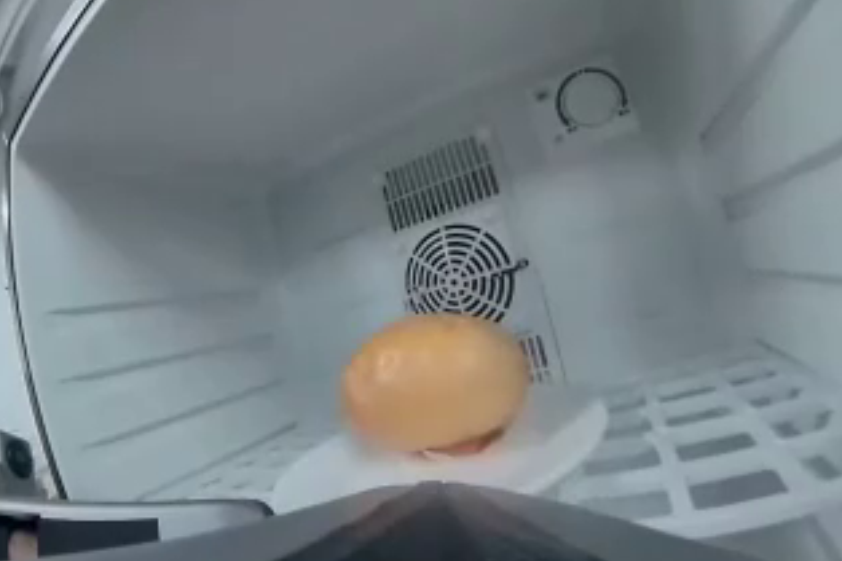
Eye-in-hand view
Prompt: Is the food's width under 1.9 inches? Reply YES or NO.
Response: NO

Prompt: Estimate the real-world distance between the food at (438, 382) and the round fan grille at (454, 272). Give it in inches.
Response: Approximately 5.1 inches

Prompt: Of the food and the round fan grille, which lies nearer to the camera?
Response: The food

